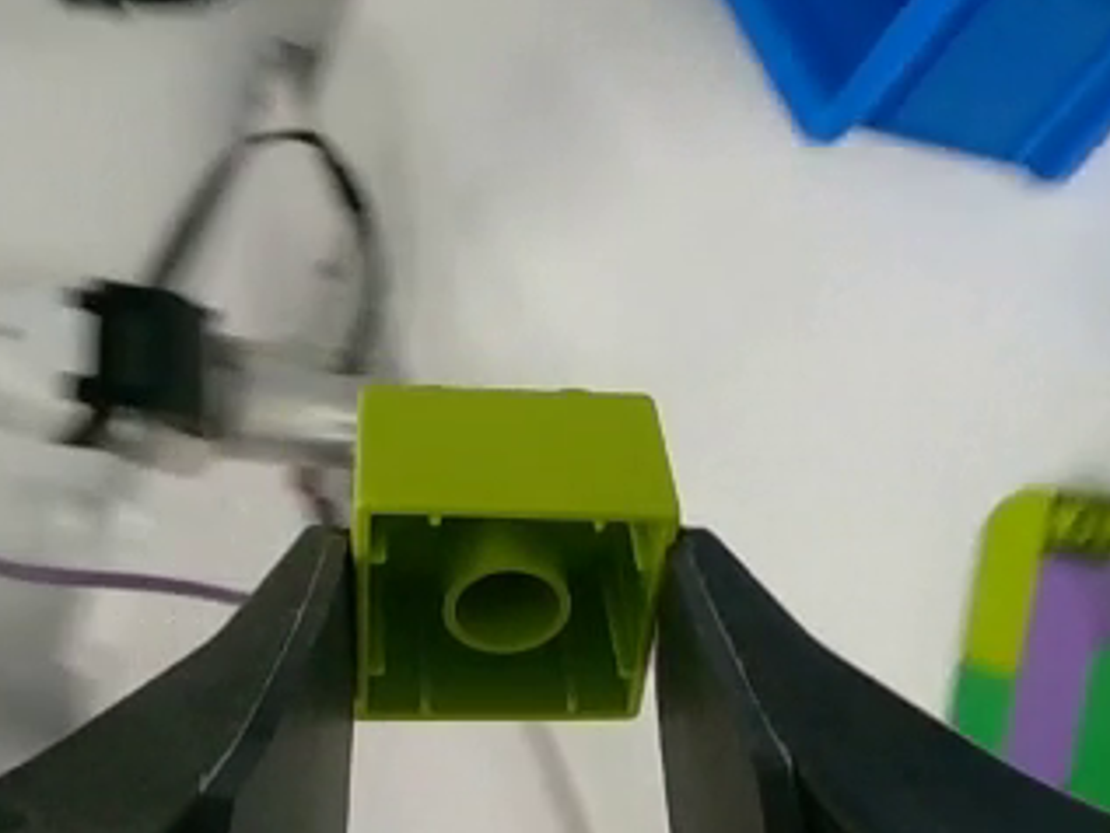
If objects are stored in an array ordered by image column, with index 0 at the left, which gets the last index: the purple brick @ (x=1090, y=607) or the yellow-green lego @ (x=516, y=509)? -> the purple brick
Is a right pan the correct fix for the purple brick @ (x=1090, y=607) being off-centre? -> yes
